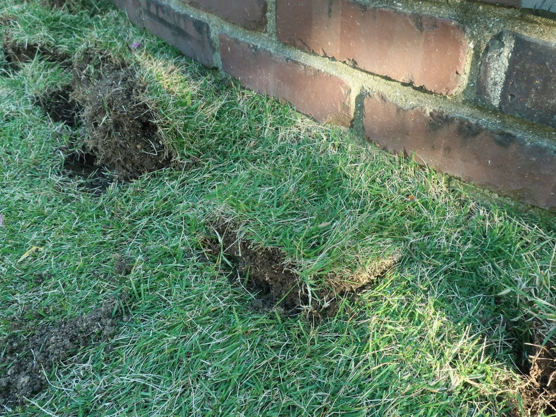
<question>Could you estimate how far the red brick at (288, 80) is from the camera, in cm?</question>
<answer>92.6 cm</answer>
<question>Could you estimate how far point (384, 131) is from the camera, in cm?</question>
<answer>84.7 cm</answer>
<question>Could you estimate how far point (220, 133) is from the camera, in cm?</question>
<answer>92.0 cm</answer>
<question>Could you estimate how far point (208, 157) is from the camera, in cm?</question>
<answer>91.0 cm</answer>
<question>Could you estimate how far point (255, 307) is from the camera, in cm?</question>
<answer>74.7 cm</answer>
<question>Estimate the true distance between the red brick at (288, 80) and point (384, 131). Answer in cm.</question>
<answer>14.9 cm</answer>
